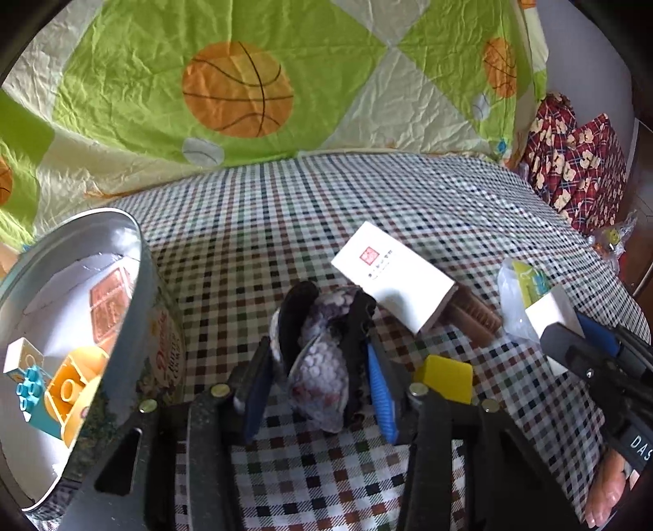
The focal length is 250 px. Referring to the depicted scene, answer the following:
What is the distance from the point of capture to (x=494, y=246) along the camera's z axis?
22.6 cm

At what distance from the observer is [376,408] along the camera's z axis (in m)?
0.084

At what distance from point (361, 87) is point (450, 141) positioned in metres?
0.230

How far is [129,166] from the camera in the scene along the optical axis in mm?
276

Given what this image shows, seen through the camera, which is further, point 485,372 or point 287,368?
point 485,372

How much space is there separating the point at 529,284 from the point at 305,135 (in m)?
0.355

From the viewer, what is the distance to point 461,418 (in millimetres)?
64

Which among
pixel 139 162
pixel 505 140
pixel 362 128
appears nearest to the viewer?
pixel 139 162

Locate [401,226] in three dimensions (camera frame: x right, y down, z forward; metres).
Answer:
(0.084, -0.054, 0.242)

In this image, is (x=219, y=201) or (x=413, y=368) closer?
(x=413, y=368)

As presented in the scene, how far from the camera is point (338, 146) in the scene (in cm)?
37.8

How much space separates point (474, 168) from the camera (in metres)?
0.384

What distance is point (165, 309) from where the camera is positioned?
125 mm

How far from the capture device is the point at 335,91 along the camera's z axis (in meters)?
0.295

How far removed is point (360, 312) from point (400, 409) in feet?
0.179

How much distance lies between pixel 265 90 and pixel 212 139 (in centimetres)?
10.6

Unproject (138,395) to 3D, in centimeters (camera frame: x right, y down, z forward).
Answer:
(-7.9, 5.0, 7.9)

